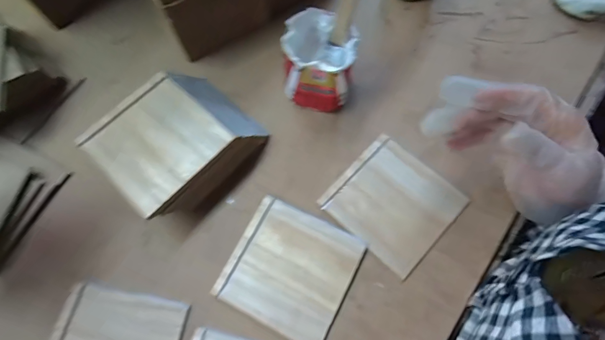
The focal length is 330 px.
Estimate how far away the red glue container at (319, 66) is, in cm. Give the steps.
Edge pixels: (319, 8), (319, 111)
True size ≈ 10.6 cm
Apparent size = 111 - 8 = 103 px
Distance = focal length * true size / apparent size = 330 * 10.6 / 103 = 34.0 cm
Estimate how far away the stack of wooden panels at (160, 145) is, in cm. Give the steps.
Edge pixels: (118, 191), (225, 95)
True size ≈ 14.4 cm
Apparent size = sqrt((225 - 118)^2 + (191 - 95)^2) = 144 px
Distance = focal length * true size / apparent size = 330 * 14.4 / 144 = 33.0 cm
